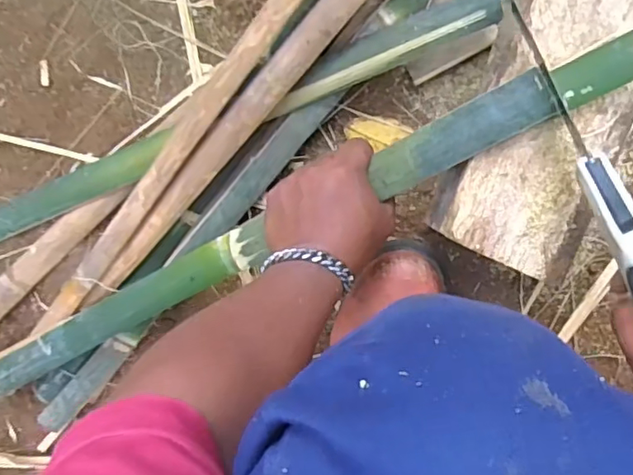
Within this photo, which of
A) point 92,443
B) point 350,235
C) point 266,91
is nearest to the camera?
point 92,443

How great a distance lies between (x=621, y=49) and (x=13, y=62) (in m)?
0.628

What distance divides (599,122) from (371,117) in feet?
0.782

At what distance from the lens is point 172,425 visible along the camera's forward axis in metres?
0.252

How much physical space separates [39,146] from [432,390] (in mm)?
617

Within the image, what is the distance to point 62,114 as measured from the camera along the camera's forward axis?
2.190 ft

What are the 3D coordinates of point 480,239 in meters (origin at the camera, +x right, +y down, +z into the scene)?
(0.132, 0.002, 0.443)

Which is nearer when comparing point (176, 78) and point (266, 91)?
point (266, 91)

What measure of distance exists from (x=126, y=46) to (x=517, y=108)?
1.398ft

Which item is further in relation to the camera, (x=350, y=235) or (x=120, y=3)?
(x=120, y=3)

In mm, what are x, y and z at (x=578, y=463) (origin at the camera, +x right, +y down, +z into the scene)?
(73, 62, 147)

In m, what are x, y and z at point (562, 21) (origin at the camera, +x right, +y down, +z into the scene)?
(0.185, -0.162, 0.415)

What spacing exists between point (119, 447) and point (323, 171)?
0.906 ft

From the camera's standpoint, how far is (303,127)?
0.579m

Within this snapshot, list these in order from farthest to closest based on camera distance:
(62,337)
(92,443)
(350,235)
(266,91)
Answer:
(62,337) → (266,91) → (350,235) → (92,443)

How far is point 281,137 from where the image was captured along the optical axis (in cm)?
58.5

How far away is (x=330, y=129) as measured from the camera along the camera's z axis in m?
0.602

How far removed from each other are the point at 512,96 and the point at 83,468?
1.174 ft

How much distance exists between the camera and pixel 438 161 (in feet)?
1.440

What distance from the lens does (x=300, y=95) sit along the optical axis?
55.7cm

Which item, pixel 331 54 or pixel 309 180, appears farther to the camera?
pixel 331 54

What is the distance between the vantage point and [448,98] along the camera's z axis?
575 millimetres

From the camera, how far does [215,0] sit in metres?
0.611
